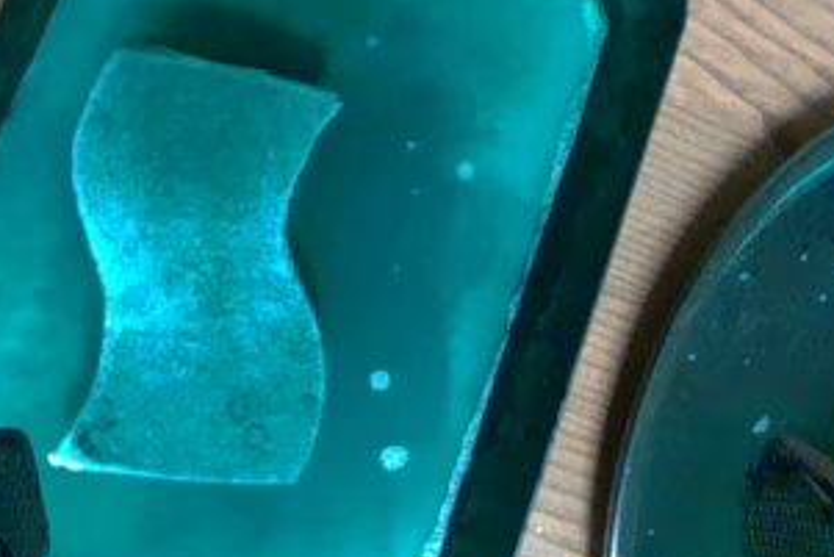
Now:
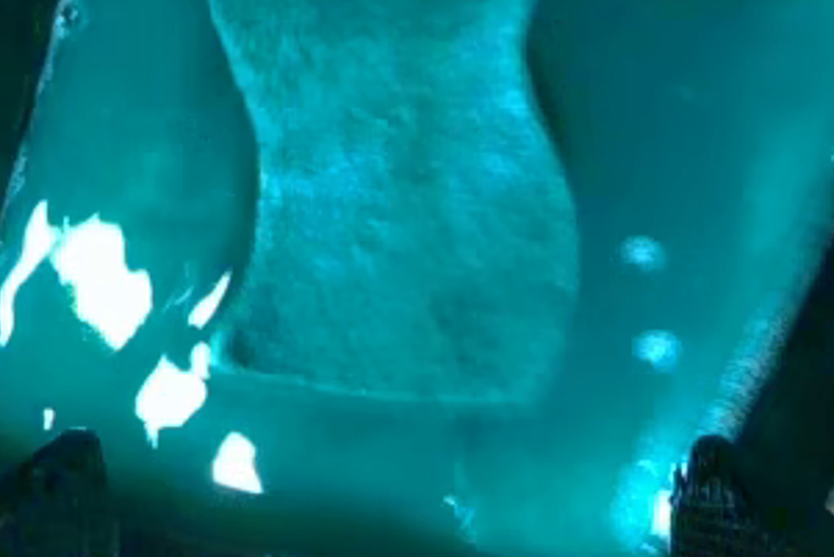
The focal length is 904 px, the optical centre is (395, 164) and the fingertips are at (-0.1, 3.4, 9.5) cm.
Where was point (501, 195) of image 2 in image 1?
[274, 329]
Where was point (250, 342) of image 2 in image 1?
[93, 439]
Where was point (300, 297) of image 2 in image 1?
[132, 404]
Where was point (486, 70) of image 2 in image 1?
[263, 244]
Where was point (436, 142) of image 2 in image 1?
[230, 290]
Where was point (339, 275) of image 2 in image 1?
[161, 385]
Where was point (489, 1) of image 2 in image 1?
[264, 199]
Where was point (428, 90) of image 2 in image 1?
[224, 253]
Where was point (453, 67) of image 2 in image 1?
[241, 241]
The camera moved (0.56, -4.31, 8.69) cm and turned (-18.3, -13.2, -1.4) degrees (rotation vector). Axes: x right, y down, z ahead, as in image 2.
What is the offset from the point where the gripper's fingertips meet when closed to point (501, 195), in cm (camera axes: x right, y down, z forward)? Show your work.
In image 1: (274, 329)
Lens distortion: small
With the camera's turn undone = (274, 329) rotated by (18.3, 13.2, 1.4) degrees = (485, 36)
Disparity in y = 36 - 195 = -159 px
Pixels from centre = 36 - 164 = -128 px
Depth = (focal length × move down - pixels from centre × move ahead) / disparity = (904 × (-4.31) - (-128) × 8.69) / (-159) = (-3896.24 - (-1112.32)) / (-159) = -2783.92 / (-159) = 17.5 cm
Right of the camera = (x - centre x) × depth / focal length = (501 - 395) × 17.5 / 904 = 2.1 cm
Down from the camera = (y - centre y) × depth / focal length = (195 - 164) × 17.5 / 904 = 0.6 cm
Offset = (right, down, depth) - fingertips = (2.1, 0.6, 17.5) - (-0.1, 3.4, 9.5) = (2.2, -2.8, 8.0) cm
Between the fingers? no
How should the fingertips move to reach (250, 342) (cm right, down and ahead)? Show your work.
In image 1: (93, 439)
Lens distortion: small
With the camera's turn undone = (93, 439) rotated by (18.3, 13.2, 1.4) degrees = (318, 131)
Disparity in y = 131 - 342 = -211 px
Pixels from centre = 131 - 164 = -33 px
Depth = (focal length × move down - pixels from centre × move ahead) / disparity = (904 × (-4.31) - (-33) × 8.69) / (-211) = (-3896.24 - (-286.77)) / (-211) = -3609.47 / (-211) = 17.1 cm
Right of the camera = (x - centre x) × depth / focal length = (250 - 395) × 17.1 / 904 = -2.7 cm
Down from the camera = (y - centre y) × depth / focal length = (342 - 164) × 17.1 / 904 = 3.4 cm
Offset = (right, down, depth) - fingertips = (-2.7, 3.4, 17.1) - (-0.1, 3.4, 9.5) = (-2.6, 0.0, 7.6) cm
Between the fingers? no
